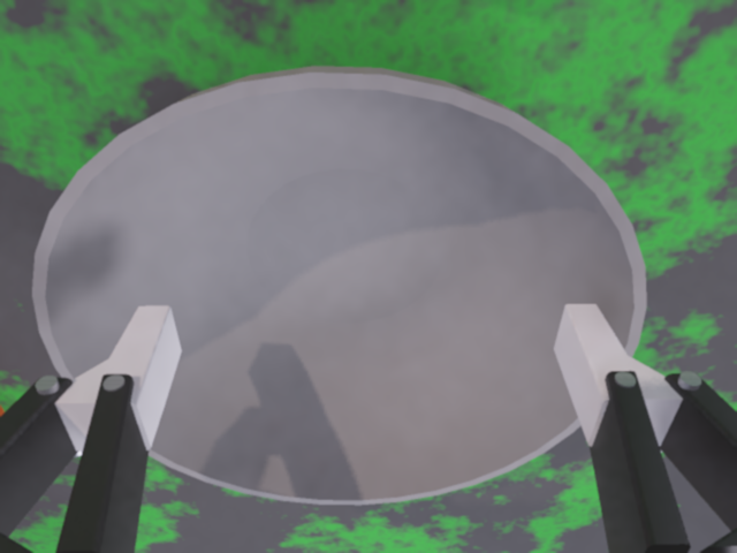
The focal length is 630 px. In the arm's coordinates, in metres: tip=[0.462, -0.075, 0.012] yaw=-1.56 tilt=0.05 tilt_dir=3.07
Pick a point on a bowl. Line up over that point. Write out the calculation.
Bowl: at (342, 280)
Where the gripper would land: (367, 250)
Gap right in the image ≈ -0.008 m
Gap up in the image ≈ -0.013 m
Image right, in the arm's axes = (cos(yaw), sin(yaw)) = (cos(-1.56), sin(-1.56)) = (0.011, -1.000)
Image up, in the arm's axes = (-sin(yaw), cos(yaw)) = (1.000, 0.011)
Move = gap right * image right + gap up * image up = -0.008 * (0.011, -1.000) + (-0.013) * (1.000, 0.011) = (-0.013, 0.008) m
Goal = tip + move = (0.462, -0.075) + (-0.013, 0.008) = (0.449, -0.067) m
Length of the move = sqrt((-0.013)^2 + 0.008^2) = 0.015 m
Lined up already (within 0.02 m)? 0.015 < 0.02, so yes
